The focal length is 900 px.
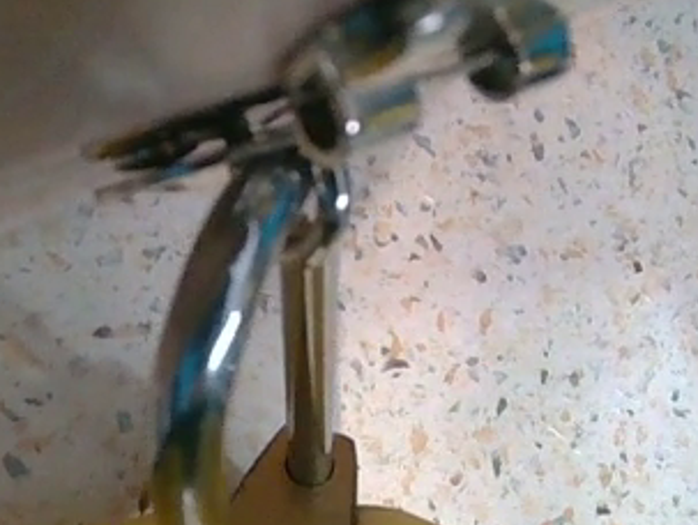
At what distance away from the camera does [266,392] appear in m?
0.111

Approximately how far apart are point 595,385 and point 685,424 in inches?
0.85

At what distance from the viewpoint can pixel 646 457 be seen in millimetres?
149

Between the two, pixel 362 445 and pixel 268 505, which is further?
pixel 362 445

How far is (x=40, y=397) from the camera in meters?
0.095

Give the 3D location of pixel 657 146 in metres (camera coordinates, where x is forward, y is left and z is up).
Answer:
(0.164, -0.054, 0.021)

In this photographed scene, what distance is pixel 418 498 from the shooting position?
0.400 ft

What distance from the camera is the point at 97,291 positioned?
0.332ft

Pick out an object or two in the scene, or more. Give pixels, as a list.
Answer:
- hasp (408, 61)

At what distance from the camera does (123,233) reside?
0.104 m

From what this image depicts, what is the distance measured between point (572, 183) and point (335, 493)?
8.0cm

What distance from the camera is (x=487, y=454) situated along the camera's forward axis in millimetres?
130

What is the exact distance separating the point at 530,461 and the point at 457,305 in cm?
2.5

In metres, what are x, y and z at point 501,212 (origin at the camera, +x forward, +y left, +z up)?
(0.140, -0.023, 0.008)

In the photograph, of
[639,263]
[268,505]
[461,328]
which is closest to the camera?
[268,505]

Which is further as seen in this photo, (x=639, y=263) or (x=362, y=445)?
(x=639, y=263)

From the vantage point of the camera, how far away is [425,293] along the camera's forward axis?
0.421 ft
